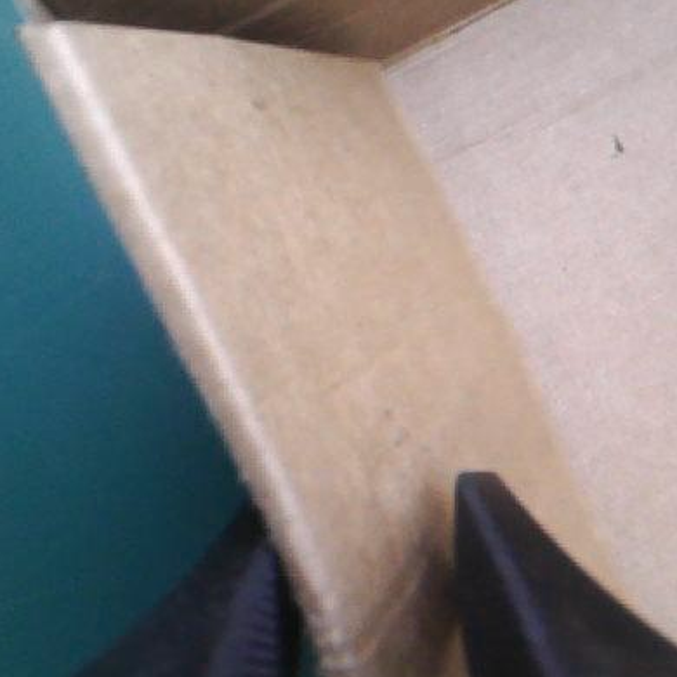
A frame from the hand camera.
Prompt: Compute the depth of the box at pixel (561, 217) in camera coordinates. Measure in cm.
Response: 18.6 cm

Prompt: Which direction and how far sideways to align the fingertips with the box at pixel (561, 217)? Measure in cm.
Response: 4.1 cm to the right

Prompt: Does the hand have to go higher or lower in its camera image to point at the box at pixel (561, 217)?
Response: up

